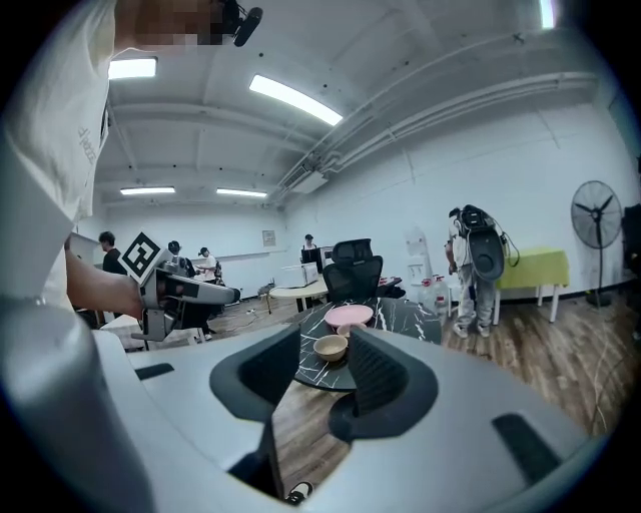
which of the bowl at pixel column 332, row 347 and the surface at column 181, row 282 does the camera see from farther away
(A) the surface at column 181, row 282
(B) the bowl at pixel column 332, row 347

(B) the bowl at pixel column 332, row 347

Depth-wise, the surface at column 321, row 193 or the surface at column 208, row 266: which comes first?
(A) the surface at column 208, row 266
(B) the surface at column 321, row 193

(A) the surface at column 208, row 266

Which sits further from the lens, the surface at column 348, row 250 or the surface at column 357, row 135?
(A) the surface at column 357, row 135
(B) the surface at column 348, row 250

(A) the surface at column 357, row 135

How far do you reckon the bowl at pixel column 332, row 347 is from the surface at column 348, row 250?
(A) 0.49m
(B) 0.72m
(C) 1.06m

(B) 0.72m

distance from the surface at column 318, row 134 to the surface at column 181, row 282?
(A) 3.41m
(B) 28.45m
(C) 6.91m
(D) 14.02m

(A) 3.41m

For this image, determine the depth of the surface at column 318, row 134.
(A) 2.56m
(B) 1.40m

(A) 2.56m

Find the distance between the surface at column 345, row 191 and the camera.
(A) 1.70m
(B) 3.28m

(B) 3.28m

